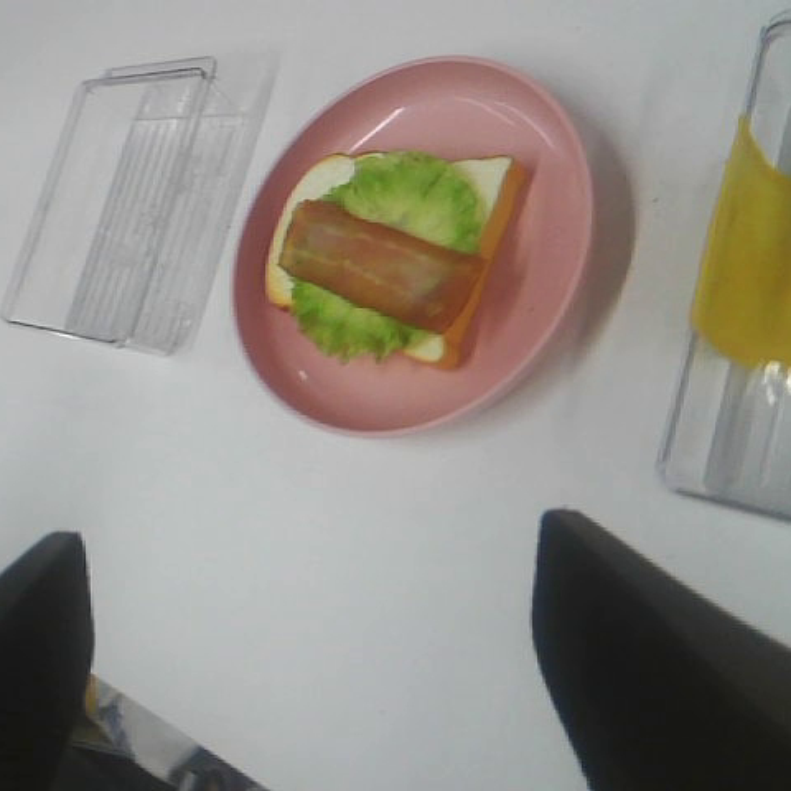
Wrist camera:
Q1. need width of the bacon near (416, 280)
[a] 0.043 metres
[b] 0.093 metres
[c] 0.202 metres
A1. a

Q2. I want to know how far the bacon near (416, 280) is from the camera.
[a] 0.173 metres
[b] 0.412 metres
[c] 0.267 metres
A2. b

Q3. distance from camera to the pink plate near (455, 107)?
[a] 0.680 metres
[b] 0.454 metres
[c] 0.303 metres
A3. b

